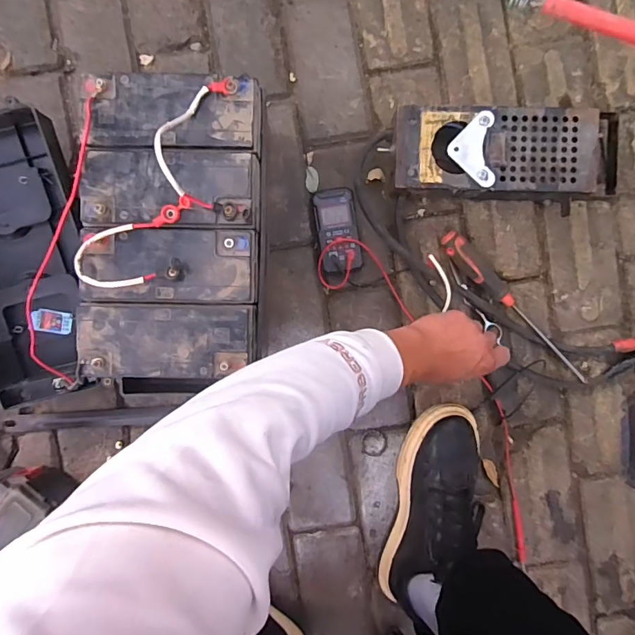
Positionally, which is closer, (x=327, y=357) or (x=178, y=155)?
(x=327, y=357)

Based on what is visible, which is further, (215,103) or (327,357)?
(215,103)

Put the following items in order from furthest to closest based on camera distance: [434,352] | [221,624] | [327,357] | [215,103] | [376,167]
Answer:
[376,167], [434,352], [215,103], [327,357], [221,624]

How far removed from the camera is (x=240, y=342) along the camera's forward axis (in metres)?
0.46

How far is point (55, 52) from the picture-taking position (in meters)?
0.61

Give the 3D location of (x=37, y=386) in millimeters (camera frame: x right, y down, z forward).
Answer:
(-364, 90, 592)

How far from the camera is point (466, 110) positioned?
570mm

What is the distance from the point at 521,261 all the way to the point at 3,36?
76.0 centimetres

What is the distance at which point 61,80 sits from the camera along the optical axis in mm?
613

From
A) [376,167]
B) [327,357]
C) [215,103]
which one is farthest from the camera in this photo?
[376,167]

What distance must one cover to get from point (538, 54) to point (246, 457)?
2.142 ft

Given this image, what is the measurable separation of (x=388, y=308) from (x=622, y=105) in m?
0.41

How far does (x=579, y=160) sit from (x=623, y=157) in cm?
10.8

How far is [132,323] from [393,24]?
517 millimetres

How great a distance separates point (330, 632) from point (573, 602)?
346 millimetres

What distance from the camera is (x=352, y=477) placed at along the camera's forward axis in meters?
0.66

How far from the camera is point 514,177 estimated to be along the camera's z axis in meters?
0.57

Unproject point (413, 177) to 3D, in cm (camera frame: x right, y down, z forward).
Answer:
(12.0, -17.5, 57.3)

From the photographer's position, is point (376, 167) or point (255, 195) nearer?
point (255, 195)

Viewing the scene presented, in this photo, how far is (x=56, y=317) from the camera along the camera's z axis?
0.61 m

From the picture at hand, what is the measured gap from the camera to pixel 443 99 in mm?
624

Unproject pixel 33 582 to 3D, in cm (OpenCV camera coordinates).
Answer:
(-11.7, 10.9, 18.9)

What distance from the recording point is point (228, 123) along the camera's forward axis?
1.486ft
